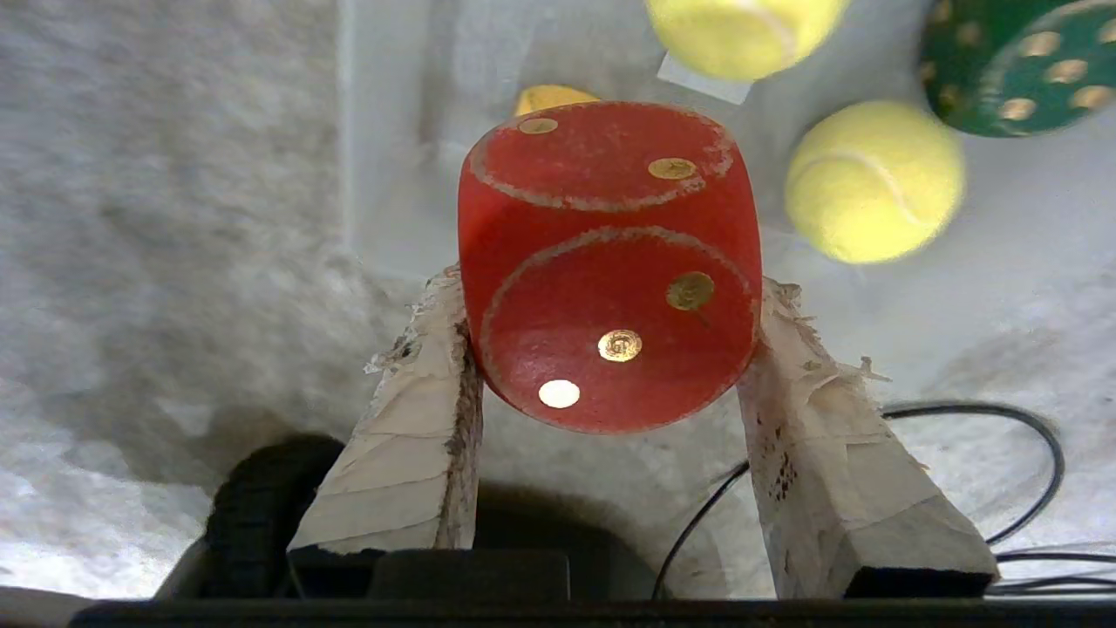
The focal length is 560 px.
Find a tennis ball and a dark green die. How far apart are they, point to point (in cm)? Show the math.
Tennis ball: at (877, 162), depth ≈ 20.7 cm
Dark green die: at (1017, 68), depth ≈ 17.4 cm
Gap in the image plane ≈ 3.3 cm
Depth gap = 20.7 − 17.4 = 3.3 cm
Distance = √(gap in the image plane² + depth gap²) = √(3.3² + 3.3²) = 4.7 cm
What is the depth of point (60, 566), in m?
0.708
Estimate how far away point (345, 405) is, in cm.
41.8
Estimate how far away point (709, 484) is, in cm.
47.4
